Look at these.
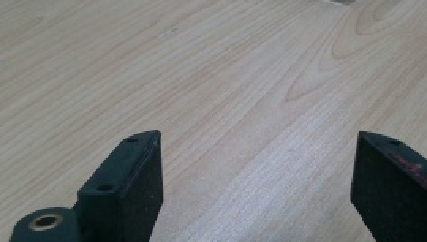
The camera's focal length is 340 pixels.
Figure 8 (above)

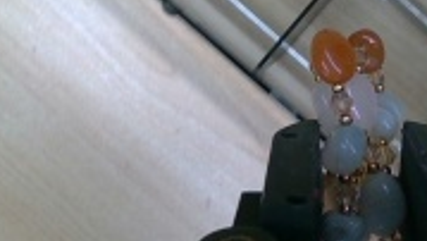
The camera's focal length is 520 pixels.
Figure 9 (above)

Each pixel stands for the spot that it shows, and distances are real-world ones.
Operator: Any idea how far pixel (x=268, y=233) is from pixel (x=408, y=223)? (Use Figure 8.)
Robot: 6.6 centimetres
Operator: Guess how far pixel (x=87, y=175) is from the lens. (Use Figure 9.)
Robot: 21.7 centimetres
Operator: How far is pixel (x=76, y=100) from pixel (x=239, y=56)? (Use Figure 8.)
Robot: 10.0 centimetres
